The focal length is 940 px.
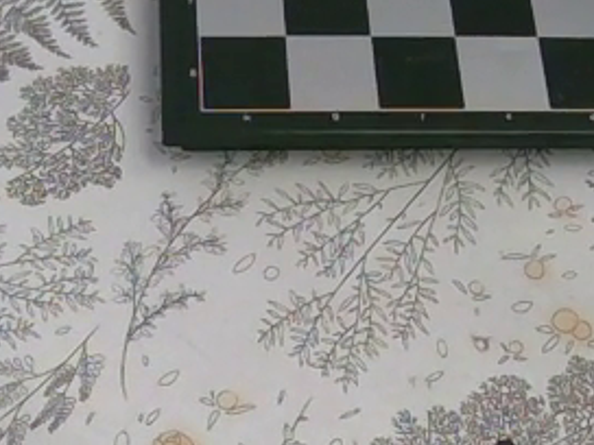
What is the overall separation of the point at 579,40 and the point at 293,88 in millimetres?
125

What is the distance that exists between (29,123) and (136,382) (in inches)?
4.77

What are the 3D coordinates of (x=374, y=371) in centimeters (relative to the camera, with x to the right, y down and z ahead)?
(2.9, 5.8, 36.0)

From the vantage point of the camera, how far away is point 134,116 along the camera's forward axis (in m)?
0.399

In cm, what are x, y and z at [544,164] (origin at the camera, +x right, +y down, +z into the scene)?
(10.4, -2.3, 41.3)

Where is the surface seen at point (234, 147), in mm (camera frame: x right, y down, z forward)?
(-26, -29, 382)

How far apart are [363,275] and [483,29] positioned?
0.392 ft

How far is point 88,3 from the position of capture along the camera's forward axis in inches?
16.59

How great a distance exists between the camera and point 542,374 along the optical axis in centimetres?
36.9

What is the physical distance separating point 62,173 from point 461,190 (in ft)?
0.541

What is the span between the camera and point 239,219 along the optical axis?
0.383 meters

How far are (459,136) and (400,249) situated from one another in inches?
2.05

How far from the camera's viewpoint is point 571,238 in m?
0.398

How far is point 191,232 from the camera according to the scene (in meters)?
0.378

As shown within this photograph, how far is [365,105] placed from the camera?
0.391 metres

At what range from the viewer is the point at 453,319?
375 mm

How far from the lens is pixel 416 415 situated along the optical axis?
0.355m
